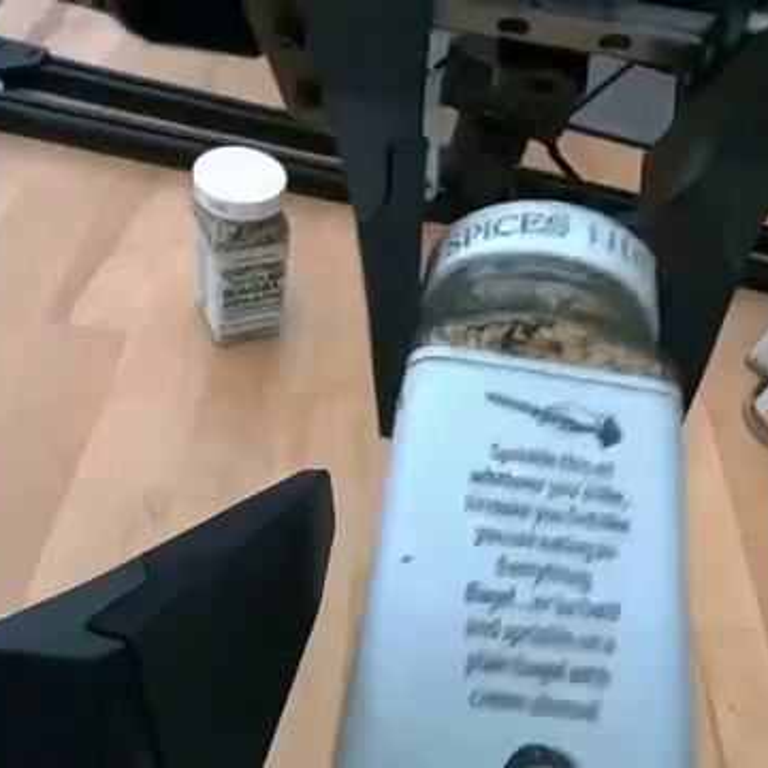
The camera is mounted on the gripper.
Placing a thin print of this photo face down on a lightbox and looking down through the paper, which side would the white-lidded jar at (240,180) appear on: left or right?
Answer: right
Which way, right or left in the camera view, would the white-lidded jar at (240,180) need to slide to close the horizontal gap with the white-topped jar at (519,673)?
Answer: right
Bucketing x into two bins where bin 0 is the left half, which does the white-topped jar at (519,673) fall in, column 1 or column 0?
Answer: column 1
